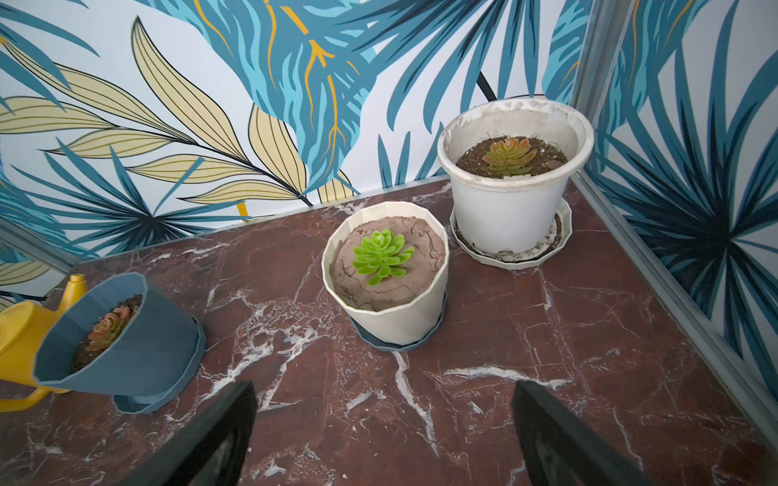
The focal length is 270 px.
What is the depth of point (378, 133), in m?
0.501
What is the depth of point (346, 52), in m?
0.412
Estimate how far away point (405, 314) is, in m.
0.259
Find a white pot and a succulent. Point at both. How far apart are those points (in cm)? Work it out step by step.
White pot: pixel (506, 209), depth ≈ 32.0 cm
Succulent: pixel (379, 257), depth ≈ 29.3 cm
Difference in the image plane ≈ 15.7 cm
Depth difference = 32.0 − 29.3 = 2.7 cm
Distance = √(difference in the image plane² + depth difference²) = √(15.7² + 2.7²) = 15.9 cm
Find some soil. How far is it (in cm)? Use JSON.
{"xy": [549, 156], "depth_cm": 35.0}
